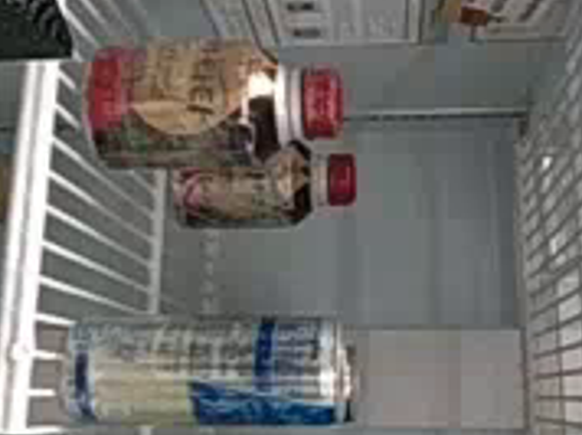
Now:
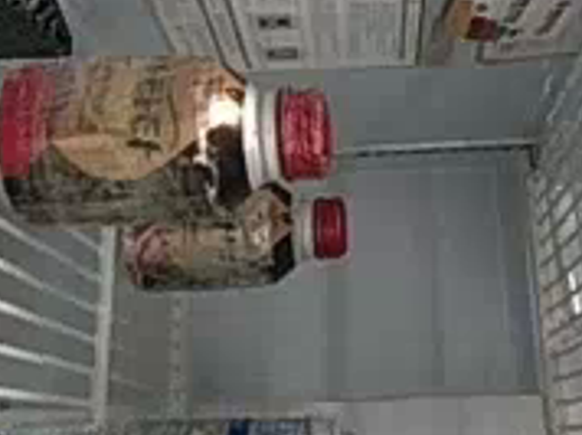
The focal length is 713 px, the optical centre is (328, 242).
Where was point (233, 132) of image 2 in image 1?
[268, 101]
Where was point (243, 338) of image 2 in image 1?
[266, 275]
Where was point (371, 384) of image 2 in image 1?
[375, 316]
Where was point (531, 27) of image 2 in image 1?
[513, 16]
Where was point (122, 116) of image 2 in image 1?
[184, 87]
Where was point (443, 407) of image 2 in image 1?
[435, 337]
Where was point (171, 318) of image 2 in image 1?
[205, 253]
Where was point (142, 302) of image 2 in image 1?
[184, 237]
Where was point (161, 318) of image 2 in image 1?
[198, 253]
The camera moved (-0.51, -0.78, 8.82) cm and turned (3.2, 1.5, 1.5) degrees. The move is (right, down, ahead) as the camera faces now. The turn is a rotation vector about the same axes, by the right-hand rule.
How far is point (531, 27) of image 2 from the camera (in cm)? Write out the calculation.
Match in image 1: (513, 16)
Lens distortion: small
Without the rotation = (513, 16) rotated by (-3.2, -1.5, -1.5) degrees = (485, 56)
Shift in x = 485 − 531 = -46 px
Pixels from centre = 485 − 328 = 157 px
Depth = (focal length × move right − pixels from centre × move ahead) ÷ shift = (713 × (-0.51) − 157 × 8.82) ÷ (-46) = (-363.63 − 1384.74) ÷ (-46) = -1748.37 ÷ (-46) = 38.0 cm
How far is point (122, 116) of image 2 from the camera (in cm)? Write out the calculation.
Match in image 1: (184, 87)
Lens distortion: small
Without the rotation = (184, 87) rotated by (-3.2, -1.5, -1.5) degrees = (163, 132)
Shift in x = 163 − 122 = 41 px
Pixels from centre = 163 − 328 = -165 px
Depth = (focal length × move right − pixels from centre × move ahead) ÷ shift = (713 × (-0.51) − (-165) × 8.82) ÷ 41 = (-363.63 − (-1455.3)) ÷ 41 = 1091.67 ÷ 41 = 26.6 cm
